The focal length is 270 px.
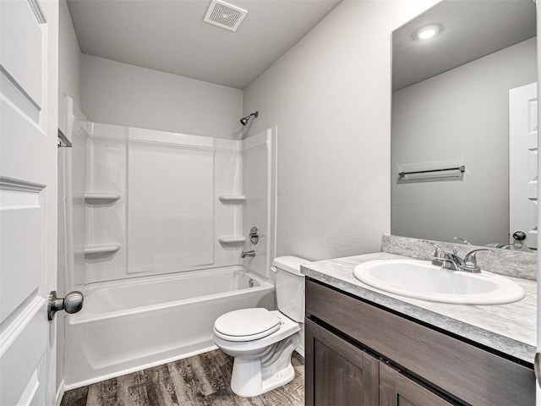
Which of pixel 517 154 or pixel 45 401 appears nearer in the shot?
pixel 45 401

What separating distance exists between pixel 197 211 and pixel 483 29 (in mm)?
2575

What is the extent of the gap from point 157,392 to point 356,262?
1501mm

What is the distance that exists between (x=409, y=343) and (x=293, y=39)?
221 centimetres

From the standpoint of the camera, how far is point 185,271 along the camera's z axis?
2.82m

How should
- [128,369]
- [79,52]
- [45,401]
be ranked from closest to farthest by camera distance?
[45,401] < [128,369] < [79,52]

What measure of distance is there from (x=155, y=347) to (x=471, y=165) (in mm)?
2270

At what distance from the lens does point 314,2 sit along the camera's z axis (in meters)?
1.75

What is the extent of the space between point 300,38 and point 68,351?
277cm

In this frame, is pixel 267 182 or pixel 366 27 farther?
pixel 267 182

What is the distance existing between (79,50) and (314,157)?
2.20 metres

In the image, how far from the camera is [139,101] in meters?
2.65

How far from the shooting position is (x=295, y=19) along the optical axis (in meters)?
1.92

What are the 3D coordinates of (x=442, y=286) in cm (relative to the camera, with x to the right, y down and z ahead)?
(68, 33, 107)

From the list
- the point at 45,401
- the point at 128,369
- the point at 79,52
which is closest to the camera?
the point at 45,401

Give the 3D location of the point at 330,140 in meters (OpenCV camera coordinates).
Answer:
(0.41, -0.43, 1.87)

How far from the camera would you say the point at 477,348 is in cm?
63

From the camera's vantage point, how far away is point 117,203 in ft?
8.32

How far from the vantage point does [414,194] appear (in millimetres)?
1383

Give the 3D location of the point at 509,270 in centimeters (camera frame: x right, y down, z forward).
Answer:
(89, 25, 101)

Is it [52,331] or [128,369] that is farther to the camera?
[128,369]

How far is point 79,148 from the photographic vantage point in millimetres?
2078

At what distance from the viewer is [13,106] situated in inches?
17.0
